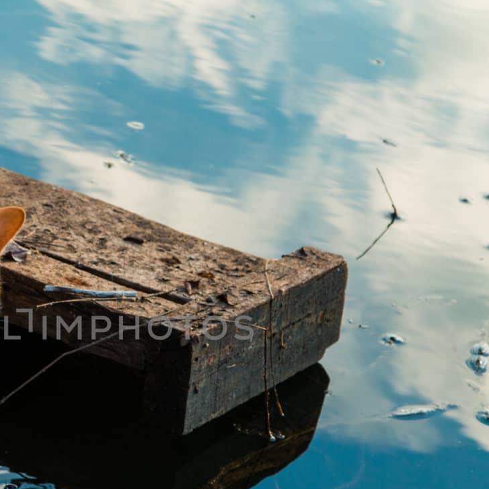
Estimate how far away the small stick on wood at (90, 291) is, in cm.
347.1
